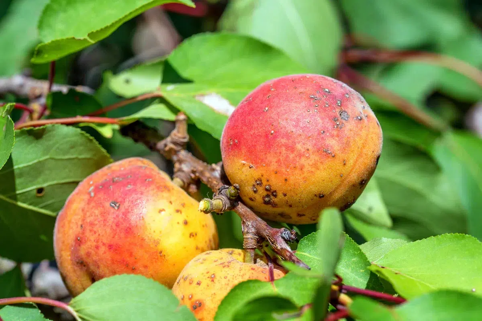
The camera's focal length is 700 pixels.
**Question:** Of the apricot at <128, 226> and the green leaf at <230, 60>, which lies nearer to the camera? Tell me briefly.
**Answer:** The apricot.

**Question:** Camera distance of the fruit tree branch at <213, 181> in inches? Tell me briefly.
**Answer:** 7.3 inches or so.

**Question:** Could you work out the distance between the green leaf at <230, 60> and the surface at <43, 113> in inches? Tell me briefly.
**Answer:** Approximately 2.4 inches.

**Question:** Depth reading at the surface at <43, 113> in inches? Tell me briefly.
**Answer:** 8.6 inches, roughly.

